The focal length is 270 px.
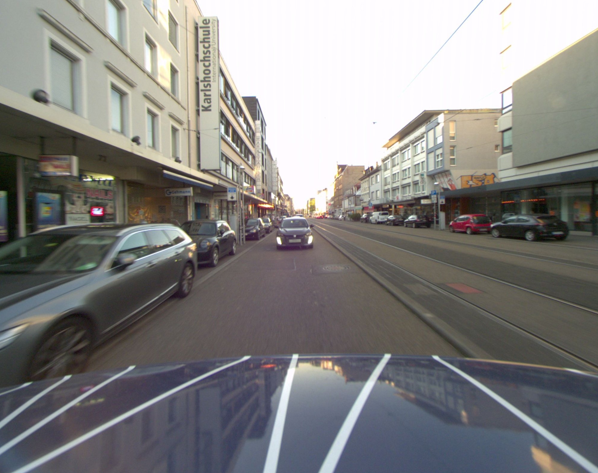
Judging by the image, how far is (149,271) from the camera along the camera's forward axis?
161 inches

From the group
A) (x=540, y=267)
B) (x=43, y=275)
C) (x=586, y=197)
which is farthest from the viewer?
(x=586, y=197)

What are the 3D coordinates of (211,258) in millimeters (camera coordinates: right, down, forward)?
(-2640, 627, 8238)

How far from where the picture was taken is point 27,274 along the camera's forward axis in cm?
382

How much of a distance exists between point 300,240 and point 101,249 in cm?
956

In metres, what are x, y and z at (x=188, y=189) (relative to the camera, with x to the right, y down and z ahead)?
(-5.96, -2.54, 14.31)

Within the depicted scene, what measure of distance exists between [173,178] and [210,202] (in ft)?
31.1

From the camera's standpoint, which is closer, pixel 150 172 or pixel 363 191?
pixel 150 172

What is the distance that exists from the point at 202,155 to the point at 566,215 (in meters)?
23.7

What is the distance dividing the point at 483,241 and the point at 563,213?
21.0 feet

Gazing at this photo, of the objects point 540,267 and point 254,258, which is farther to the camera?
point 254,258

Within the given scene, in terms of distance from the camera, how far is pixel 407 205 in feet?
135

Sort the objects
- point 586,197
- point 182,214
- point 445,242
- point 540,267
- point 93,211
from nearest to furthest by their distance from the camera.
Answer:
point 540,267, point 93,211, point 445,242, point 182,214, point 586,197

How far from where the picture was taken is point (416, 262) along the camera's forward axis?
870 cm

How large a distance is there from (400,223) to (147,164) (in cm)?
3200

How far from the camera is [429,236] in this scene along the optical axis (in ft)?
63.8

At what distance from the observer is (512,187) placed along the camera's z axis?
18966mm

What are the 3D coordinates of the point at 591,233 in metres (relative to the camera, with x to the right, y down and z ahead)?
(16.84, -0.20, 15.94)

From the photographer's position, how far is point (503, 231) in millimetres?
16668

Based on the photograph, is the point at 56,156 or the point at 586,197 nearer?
the point at 56,156

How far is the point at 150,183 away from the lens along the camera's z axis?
1068 centimetres

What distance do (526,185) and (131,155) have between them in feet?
72.1

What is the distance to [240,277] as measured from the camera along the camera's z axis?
7.71m
